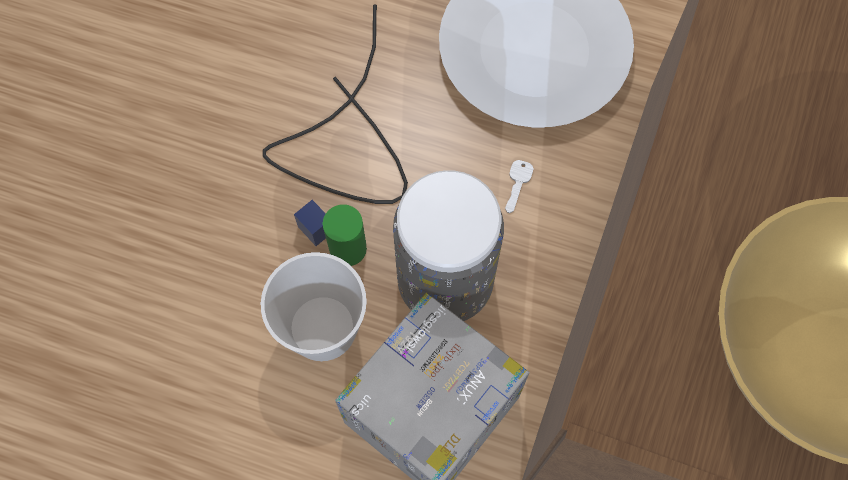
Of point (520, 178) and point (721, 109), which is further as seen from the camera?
point (520, 178)

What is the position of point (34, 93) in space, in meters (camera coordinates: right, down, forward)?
(-0.369, -0.139, 0.973)

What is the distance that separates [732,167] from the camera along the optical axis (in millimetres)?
638

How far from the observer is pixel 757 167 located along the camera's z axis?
0.638 meters

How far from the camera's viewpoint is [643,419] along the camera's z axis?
0.584 meters

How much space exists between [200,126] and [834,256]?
58.7cm

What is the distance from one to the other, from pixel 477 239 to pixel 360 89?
10.84 inches

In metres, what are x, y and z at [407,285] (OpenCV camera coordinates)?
(-0.013, 0.037, 0.833)

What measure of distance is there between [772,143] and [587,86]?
0.337 meters

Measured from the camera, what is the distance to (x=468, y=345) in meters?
0.785

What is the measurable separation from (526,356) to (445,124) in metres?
0.232

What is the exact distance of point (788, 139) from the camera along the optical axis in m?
0.644

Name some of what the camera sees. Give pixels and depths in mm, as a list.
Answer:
- box (431, 393): 773 mm
- plate (536, 57): 980 mm

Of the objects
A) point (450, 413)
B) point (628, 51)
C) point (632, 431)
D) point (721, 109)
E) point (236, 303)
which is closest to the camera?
point (632, 431)

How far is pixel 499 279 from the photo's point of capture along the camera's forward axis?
0.907 metres

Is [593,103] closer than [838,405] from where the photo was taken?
No

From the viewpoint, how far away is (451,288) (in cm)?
79.1

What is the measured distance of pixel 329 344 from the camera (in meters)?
0.883
